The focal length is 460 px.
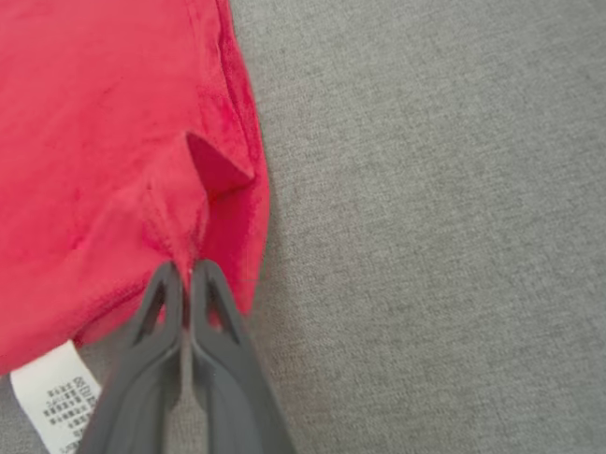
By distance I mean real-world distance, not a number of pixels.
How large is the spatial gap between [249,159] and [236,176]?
12 millimetres

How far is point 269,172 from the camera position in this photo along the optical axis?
18.7cm

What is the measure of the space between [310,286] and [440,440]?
61 mm

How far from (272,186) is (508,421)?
0.11 metres

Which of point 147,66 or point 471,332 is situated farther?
point 147,66

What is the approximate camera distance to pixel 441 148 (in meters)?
0.18

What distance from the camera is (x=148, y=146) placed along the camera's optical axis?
0.20 meters

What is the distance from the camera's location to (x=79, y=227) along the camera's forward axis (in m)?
0.18

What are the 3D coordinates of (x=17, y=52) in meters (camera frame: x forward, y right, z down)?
(0.248, -0.167, -0.105)

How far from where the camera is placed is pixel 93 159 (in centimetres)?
19.9

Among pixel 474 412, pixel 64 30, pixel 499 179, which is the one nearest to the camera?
pixel 474 412

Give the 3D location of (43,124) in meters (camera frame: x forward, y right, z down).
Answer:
(0.213, -0.129, -0.053)

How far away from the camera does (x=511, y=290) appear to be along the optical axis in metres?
0.16

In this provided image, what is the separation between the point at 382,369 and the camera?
0.493 ft

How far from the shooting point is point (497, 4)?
21.1 cm

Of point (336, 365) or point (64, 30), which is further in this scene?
point (64, 30)

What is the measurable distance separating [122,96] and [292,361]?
148 millimetres

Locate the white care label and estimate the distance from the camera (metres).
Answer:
(57, 400), 0.113 metres
